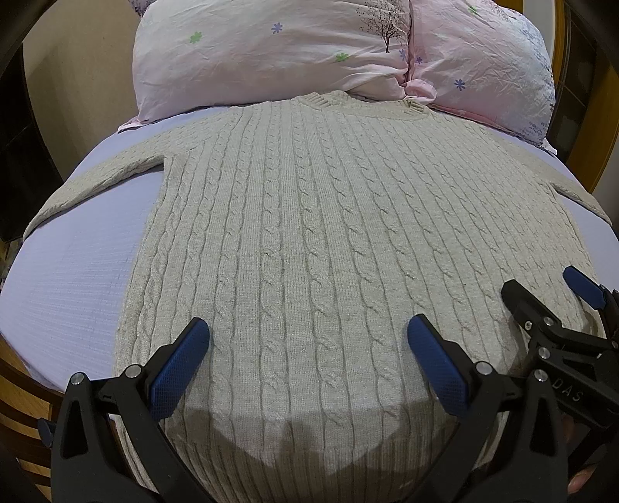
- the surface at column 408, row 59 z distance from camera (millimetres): 292
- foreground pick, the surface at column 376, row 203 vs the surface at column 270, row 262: surface at column 270, row 262
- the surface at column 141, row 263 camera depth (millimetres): 124
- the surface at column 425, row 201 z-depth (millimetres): 155
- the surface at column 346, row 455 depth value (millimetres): 74
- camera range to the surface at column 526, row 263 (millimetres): 122
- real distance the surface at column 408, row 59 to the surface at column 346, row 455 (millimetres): 474
